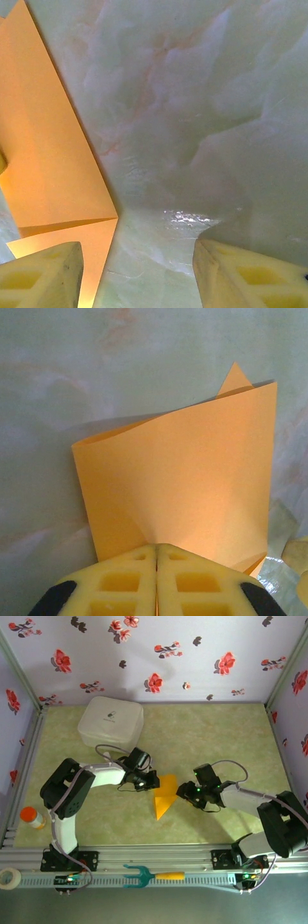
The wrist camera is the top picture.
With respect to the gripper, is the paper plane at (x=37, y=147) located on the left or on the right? Left.
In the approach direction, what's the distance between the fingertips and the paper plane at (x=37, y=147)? 5.1 cm.
